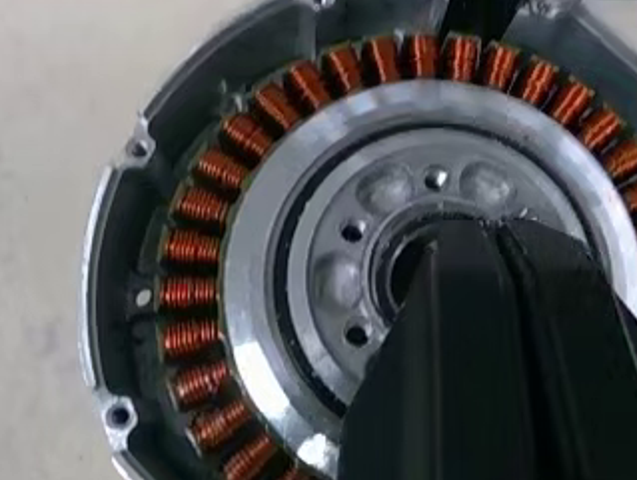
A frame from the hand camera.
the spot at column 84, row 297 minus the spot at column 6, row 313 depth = -3.0 cm.
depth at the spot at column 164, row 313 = 11.0 cm.
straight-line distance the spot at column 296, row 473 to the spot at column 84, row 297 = 3.5 cm.
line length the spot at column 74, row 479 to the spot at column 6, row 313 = 2.8 cm.
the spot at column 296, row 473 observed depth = 10.6 cm.
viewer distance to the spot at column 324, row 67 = 12.0 cm.
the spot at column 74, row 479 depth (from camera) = 12.7 cm.
